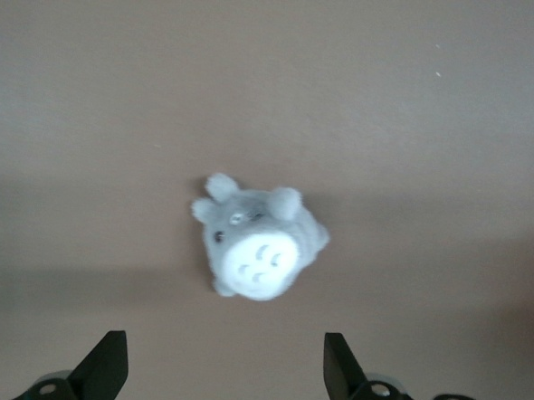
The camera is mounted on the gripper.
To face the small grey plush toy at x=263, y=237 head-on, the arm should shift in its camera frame up.
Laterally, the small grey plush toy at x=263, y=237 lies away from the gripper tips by two centimetres to the right.
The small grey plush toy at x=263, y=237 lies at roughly twenty-four centimetres from the camera.
